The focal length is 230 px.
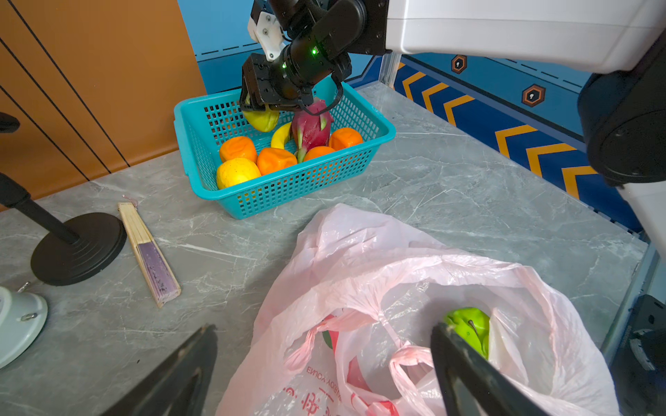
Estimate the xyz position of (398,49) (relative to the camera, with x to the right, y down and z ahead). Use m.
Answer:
(0.070, -0.138, 0.223)

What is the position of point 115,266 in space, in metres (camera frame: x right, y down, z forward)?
(-0.320, 0.089, 0.357)

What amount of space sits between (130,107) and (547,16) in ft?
2.00

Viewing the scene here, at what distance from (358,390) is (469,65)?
743 mm

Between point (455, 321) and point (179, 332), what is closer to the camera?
point (455, 321)

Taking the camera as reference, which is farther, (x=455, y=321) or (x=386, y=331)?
(x=386, y=331)

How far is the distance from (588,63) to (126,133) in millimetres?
668

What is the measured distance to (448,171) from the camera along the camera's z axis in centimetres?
52.8

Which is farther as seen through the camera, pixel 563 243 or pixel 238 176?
pixel 563 243

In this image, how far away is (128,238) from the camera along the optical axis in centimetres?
37.4

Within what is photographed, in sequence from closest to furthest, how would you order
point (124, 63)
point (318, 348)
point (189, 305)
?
point (318, 348) → point (189, 305) → point (124, 63)

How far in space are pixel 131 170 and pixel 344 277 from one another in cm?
51.6

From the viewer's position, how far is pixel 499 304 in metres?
0.27

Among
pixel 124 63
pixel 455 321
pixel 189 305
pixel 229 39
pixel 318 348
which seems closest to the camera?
pixel 455 321

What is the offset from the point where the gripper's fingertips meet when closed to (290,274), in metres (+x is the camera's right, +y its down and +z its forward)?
(-0.042, 0.030, 0.194)

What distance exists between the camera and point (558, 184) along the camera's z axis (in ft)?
1.88

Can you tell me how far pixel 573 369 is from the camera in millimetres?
218

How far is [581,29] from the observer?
0.530 feet

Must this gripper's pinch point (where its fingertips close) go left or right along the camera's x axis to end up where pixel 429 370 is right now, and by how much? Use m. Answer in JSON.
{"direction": "right", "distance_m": 0.114}

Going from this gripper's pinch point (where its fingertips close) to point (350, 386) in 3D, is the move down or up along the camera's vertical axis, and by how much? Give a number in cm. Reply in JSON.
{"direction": "down", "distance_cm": 13.6}

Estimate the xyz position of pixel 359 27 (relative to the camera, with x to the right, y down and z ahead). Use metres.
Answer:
(0.033, -0.156, 0.220)

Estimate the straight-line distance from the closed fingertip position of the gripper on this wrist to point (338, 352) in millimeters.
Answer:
181

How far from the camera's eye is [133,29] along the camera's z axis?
392mm

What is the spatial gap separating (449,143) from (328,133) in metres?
0.32

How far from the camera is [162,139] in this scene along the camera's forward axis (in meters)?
0.52

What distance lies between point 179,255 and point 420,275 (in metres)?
0.36

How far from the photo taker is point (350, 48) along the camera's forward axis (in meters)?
0.25
